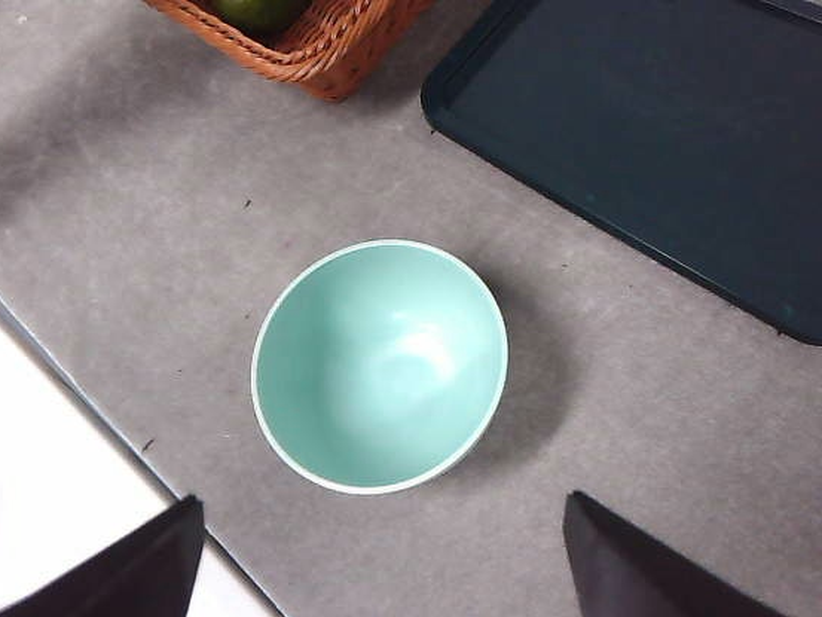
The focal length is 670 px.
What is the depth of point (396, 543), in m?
0.326
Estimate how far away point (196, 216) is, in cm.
42.5
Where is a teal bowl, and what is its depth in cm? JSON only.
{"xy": [378, 364], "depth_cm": 35.1}
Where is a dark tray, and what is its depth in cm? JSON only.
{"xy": [669, 133], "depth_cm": 35.6}
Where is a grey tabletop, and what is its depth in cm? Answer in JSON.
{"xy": [121, 223], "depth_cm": 43.9}
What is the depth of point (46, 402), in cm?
40.7
